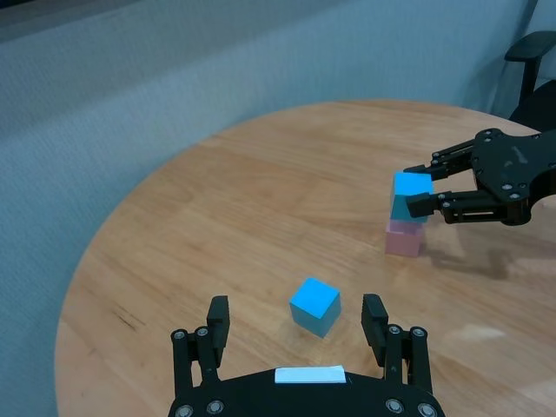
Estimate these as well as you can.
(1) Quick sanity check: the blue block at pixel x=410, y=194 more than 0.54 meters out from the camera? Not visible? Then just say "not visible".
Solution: no
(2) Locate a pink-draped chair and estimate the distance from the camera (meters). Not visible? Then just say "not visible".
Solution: not visible
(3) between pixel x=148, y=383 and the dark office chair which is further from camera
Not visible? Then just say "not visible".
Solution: the dark office chair
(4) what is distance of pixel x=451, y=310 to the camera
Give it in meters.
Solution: ~0.275 meters
